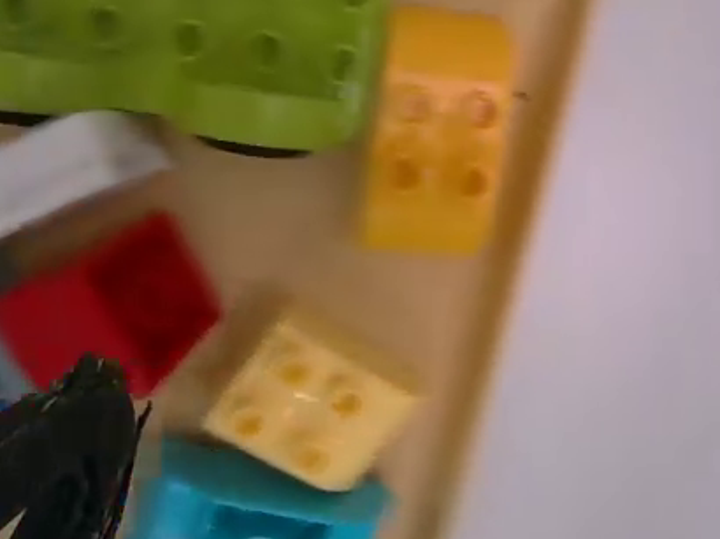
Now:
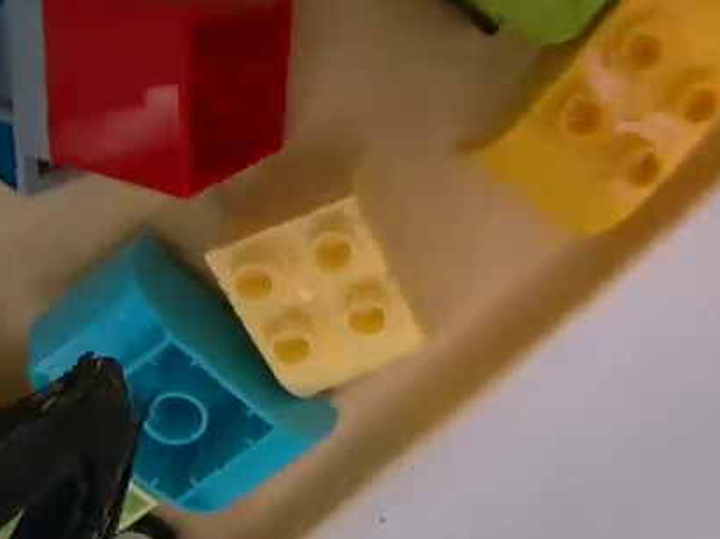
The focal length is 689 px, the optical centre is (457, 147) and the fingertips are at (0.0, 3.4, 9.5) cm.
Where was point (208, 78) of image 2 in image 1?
[128, 301]
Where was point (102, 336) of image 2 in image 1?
[166, 528]
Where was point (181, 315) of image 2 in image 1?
[216, 479]
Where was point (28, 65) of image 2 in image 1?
[3, 365]
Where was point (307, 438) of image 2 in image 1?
[368, 520]
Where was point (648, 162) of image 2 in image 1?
[475, 175]
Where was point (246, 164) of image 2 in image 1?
[195, 342]
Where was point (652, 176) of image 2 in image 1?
[485, 183]
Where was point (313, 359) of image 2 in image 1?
[334, 458]
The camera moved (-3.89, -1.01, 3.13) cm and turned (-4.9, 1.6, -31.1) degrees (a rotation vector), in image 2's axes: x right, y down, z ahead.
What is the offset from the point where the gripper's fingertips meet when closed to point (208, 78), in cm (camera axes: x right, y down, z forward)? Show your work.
Same point in image 1: (128, 301)
Lens distortion: small
With the camera's turn undone = (128, 301) rotated by (4.9, -1.6, 31.1) degrees = (89, 47)
Shift in x = 89 − 208 = -119 px
Pixels from centre = 89 − 457 = -368 px
Depth = (focal length × move right − pixels from centre × move ahead) ÷ shift = (689 × (-3.89) − (-368) × 3.13) ÷ (-119) = (-2680.21 − (-1151.84)) ÷ (-119) = -1528.37 ÷ (-119) = 12.8 cm
Right of the camera = (x − centre x) × depth ÷ focal length = (208 − 457) × 12.8 ÷ 689 = -4.6 cm
Down from the camera = (y − centre y) × depth ÷ focal length = (78 − 147) × 12.8 ÷ 689 = -1.3 cm
From the fingertips = (right, down, depth) − fingertips = (-4.6, -1.3, 12.8) − (0.0, 3.4, 9.5) = (-4.6, -4.7, 3.3) cm
Is that point where the fingertips would close? no
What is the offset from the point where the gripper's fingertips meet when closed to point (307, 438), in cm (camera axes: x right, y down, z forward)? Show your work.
Same point in image 1: (368, 520)
Lens distortion: small
With the camera's turn undone = (368, 520) rotated by (4.9, -1.6, 31.1) degrees = (193, 352)
Shift in x = 193 − 307 = -114 px
Pixels from centre = 193 − 457 = -264 px
Depth = (focal length × move right − pixels from centre × move ahead) ÷ shift = (689 × (-3.89) − (-264) × 3.13) ÷ (-114) = (-2680.21 − (-826.32)) ÷ (-114) = -1853.89 ÷ (-114) = 16.3 cm
Right of the camera = (x − centre x) × depth ÷ focal length = (307 − 457) × 16.3 ÷ 689 = -3.5 cm
Down from the camera = (y − centre y) × depth ÷ focal length = (438 − 147) × 16.3 ÷ 689 = 6.9 cm
From the fingertips = (right, down, depth) − fingertips = (-3.5, 6.9, 16.3) − (0.0, 3.4, 9.5) = (-3.5, 3.5, 6.8) cm
Is that point where the fingertips would close? no
